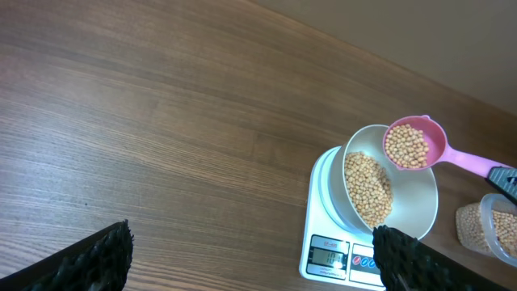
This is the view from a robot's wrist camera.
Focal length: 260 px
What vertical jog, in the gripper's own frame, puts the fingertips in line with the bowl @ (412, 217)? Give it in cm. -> 19.6 cm down
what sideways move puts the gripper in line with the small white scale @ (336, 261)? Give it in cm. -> 11.4 cm right
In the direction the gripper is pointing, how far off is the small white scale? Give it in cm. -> 20.2 cm
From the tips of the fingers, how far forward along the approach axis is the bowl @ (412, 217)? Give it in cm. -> 23.3 cm
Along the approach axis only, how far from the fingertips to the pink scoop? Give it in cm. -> 21.0 cm
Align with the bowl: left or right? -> right
